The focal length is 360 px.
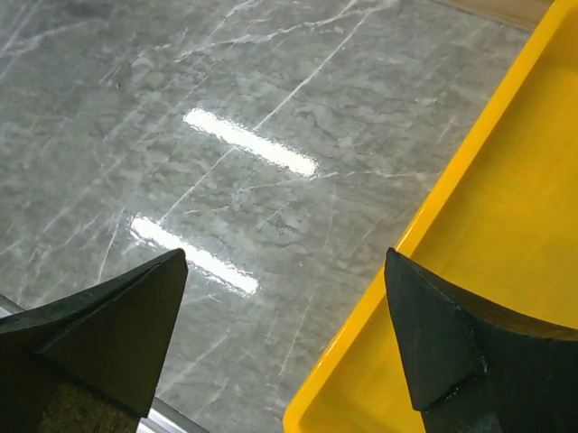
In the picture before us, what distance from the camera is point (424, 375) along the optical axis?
4.01 inches

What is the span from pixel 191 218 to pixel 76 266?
135 mm

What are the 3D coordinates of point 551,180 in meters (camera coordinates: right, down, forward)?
(0.206, -0.027, 0.284)

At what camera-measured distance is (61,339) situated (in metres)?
0.072

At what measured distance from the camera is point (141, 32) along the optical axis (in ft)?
1.201

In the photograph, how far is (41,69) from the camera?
15.21 inches

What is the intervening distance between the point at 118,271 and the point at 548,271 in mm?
383

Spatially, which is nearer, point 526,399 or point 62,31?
point 526,399

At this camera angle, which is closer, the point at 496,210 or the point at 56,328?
the point at 56,328

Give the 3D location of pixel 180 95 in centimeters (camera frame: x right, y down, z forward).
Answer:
(-11.5, -11.9, 35.2)

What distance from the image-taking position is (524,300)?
281 mm

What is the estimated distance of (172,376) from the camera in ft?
1.097

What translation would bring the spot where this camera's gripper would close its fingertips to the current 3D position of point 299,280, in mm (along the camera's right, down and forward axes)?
(9, 41, 169)

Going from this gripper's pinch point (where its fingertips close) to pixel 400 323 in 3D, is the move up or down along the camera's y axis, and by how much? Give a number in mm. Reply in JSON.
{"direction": "down", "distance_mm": 20}

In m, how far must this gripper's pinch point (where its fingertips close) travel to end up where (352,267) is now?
0.173

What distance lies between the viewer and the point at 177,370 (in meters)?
0.334

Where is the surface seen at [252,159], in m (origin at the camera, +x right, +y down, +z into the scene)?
(-0.041, -0.052, 0.334)

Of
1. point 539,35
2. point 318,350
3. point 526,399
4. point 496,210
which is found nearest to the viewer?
point 526,399

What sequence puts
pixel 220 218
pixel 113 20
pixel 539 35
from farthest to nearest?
pixel 113 20
pixel 220 218
pixel 539 35

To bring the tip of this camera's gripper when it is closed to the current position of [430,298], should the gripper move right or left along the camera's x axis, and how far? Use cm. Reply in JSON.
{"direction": "right", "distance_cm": 4.2}

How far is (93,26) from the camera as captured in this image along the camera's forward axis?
0.378 m

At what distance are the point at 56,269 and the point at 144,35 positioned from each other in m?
0.259

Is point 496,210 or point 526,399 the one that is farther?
point 496,210

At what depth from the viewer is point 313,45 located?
0.330 metres

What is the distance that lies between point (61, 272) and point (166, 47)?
0.256m

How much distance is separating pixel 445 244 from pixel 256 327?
18.1 cm

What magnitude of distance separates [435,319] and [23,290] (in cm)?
43.1
